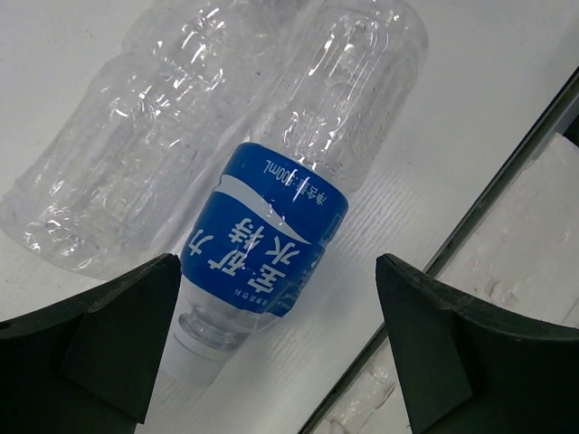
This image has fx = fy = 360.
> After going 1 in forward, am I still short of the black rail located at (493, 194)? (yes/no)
yes
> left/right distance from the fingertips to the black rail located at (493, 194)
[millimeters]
right by 137 mm
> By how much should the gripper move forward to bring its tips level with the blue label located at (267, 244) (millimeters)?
roughly 6 mm
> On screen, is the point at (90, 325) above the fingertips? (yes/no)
no
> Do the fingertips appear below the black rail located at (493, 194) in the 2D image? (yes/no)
yes
